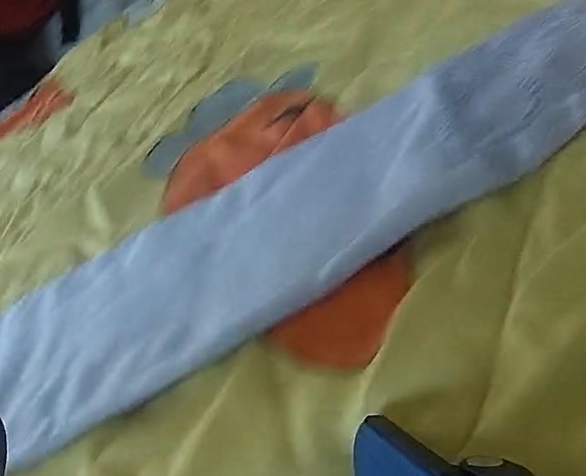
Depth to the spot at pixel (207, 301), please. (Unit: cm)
20.2 cm
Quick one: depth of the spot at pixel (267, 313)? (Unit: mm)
183 mm
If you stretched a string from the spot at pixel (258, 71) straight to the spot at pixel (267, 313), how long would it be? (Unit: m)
0.181 m
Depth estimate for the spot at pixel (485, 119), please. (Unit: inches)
7.8 in
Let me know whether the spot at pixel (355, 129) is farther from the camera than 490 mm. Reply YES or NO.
NO
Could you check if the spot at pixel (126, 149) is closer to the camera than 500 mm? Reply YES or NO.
YES
